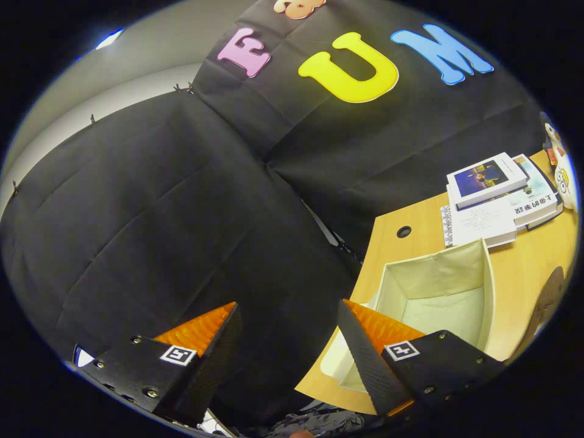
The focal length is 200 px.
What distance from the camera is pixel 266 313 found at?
2.473ft

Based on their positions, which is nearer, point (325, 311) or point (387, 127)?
point (387, 127)

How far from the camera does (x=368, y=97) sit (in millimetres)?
538

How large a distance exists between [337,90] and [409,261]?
2.230 feet

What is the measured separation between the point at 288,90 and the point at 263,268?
851mm

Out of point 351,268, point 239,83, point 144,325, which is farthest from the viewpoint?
point 351,268

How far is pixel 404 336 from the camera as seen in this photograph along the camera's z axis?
7.6cm

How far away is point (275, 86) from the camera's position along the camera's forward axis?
650 mm

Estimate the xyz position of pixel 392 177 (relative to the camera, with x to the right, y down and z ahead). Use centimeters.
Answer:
(40.5, -19.3, 71.9)

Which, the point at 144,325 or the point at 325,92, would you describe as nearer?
the point at 144,325

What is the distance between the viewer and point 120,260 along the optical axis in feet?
1.478

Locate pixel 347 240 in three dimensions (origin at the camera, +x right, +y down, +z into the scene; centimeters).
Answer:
(31.7, 14.0, 111.2)

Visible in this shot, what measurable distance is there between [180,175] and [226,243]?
1.155 feet

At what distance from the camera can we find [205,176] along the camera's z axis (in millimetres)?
730

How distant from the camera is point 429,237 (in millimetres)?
493

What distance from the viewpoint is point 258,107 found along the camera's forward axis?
755 mm

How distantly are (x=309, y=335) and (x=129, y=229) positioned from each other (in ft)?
3.139

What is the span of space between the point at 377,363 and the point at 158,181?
79.5 centimetres

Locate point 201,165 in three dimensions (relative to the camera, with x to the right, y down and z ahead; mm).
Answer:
(-368, -255, 729)

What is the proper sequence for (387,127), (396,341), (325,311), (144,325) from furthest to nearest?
(325,311)
(387,127)
(144,325)
(396,341)

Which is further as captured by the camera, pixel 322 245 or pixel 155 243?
pixel 322 245

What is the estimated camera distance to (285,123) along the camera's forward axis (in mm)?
770

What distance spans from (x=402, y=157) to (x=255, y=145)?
673 mm
